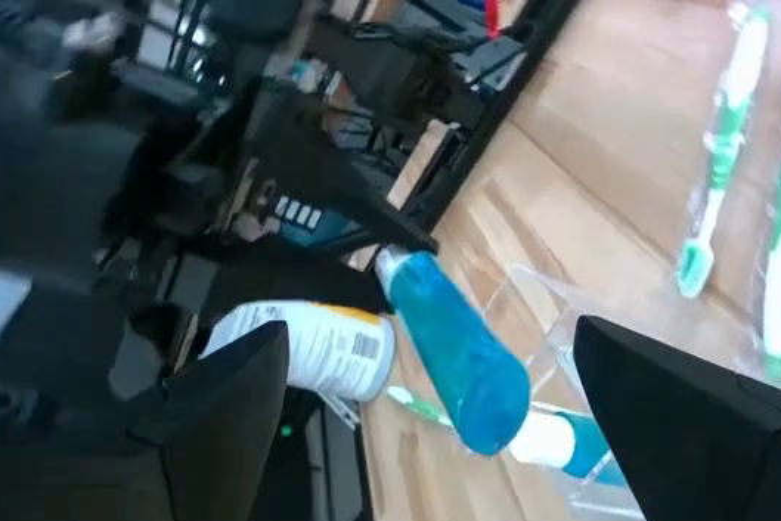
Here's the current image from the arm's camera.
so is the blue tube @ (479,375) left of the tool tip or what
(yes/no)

no

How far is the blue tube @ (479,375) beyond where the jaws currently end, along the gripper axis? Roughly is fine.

1 cm

